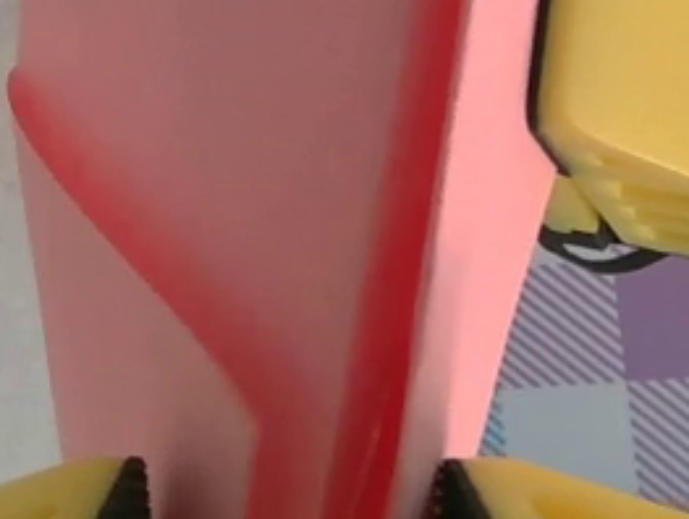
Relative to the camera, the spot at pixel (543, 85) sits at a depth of 3.6 in.
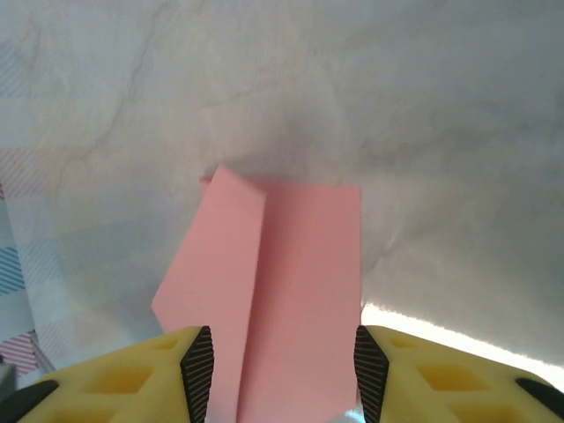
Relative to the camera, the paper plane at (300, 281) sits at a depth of 6.2 in.
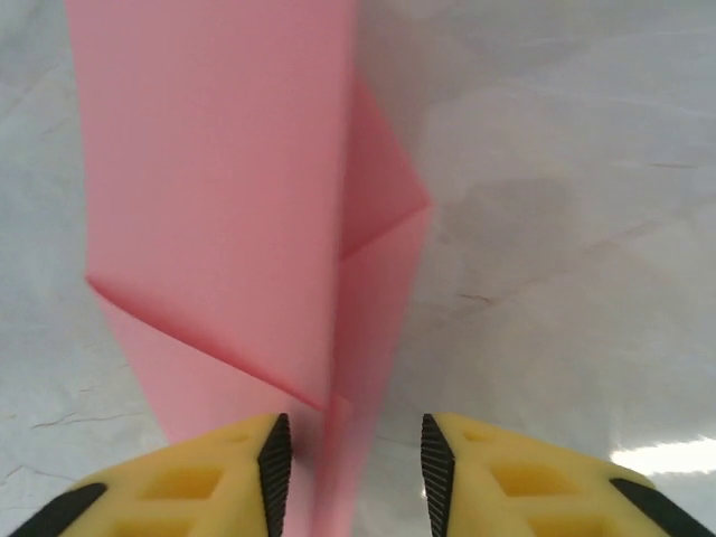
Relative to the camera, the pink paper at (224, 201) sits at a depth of 4.6 in.
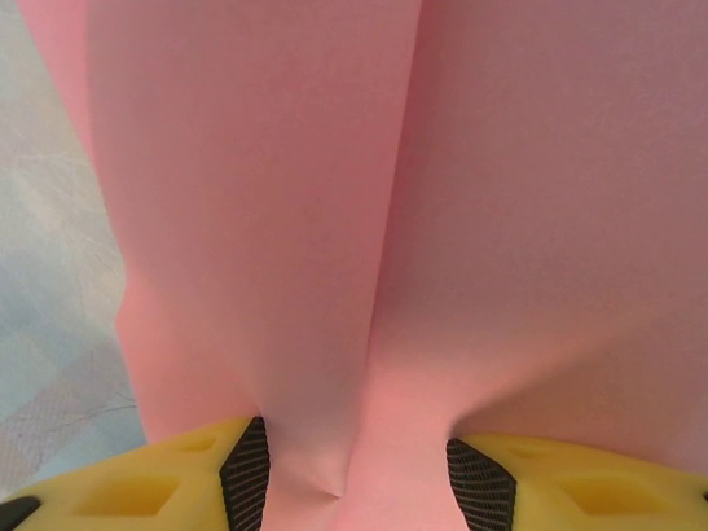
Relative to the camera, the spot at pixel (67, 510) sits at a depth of 2.4 in.
